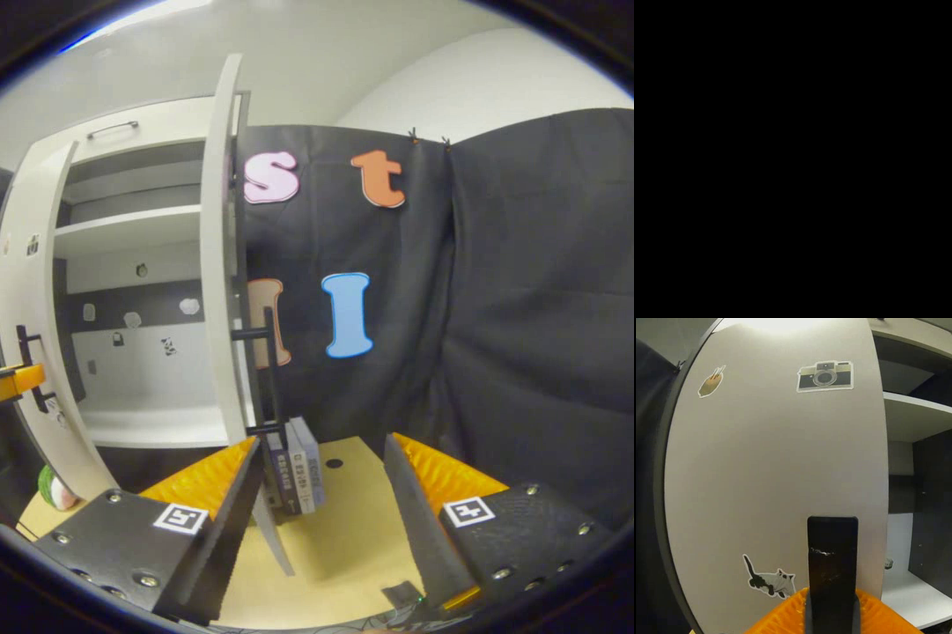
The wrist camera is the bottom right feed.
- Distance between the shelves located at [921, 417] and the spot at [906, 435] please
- It's about 4.9 in.
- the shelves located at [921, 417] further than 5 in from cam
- Yes
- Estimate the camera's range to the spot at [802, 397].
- Depth: 7.0 in.
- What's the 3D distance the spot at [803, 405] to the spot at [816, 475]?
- Just about 2.9 in.
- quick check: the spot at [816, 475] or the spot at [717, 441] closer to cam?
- That's the spot at [816, 475].
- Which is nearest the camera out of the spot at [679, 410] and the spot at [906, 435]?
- Looks like the spot at [679, 410].
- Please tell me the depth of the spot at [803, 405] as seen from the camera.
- The spot at [803, 405] sits about 7.0 in away.
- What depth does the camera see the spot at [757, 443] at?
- 7.5 in.
